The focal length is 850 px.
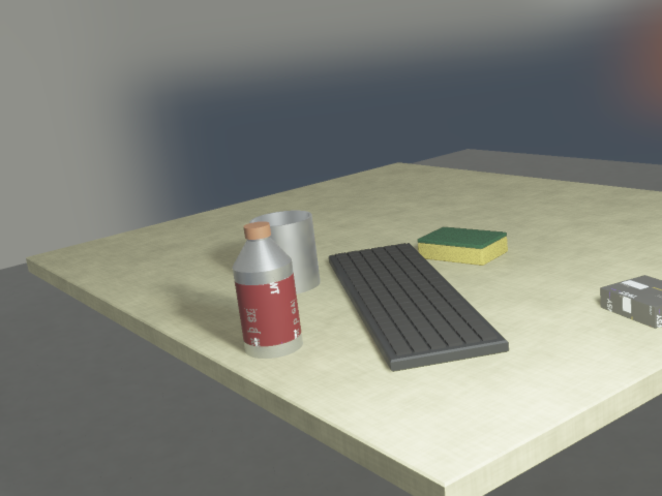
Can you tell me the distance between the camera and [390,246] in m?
1.303

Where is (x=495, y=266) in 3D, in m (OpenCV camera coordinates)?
(0.234, 0.026, 1.204)

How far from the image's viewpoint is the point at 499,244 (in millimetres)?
1238

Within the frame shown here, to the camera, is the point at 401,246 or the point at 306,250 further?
the point at 401,246

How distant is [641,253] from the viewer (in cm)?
118.1

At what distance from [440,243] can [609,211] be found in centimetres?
35.1

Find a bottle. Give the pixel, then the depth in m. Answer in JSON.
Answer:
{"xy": [266, 296], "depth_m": 0.954}

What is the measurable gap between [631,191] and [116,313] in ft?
3.018

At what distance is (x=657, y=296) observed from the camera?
37.34 inches

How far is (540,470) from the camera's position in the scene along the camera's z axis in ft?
7.577

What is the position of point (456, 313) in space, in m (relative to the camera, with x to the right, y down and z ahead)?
(0.148, 0.077, 1.003)

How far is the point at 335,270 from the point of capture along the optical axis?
1243 millimetres

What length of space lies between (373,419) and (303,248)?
418mm

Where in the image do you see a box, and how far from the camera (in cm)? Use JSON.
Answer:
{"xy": [635, 300], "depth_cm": 94.5}

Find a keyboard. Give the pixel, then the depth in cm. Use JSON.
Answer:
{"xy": [413, 308], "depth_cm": 102.8}

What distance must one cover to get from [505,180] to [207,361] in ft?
3.047

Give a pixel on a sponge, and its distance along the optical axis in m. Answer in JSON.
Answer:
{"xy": [462, 245], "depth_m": 1.222}

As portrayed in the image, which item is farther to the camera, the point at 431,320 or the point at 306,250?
the point at 306,250

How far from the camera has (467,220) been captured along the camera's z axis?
1.465 metres

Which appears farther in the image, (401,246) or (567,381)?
(401,246)

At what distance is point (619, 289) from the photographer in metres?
0.981
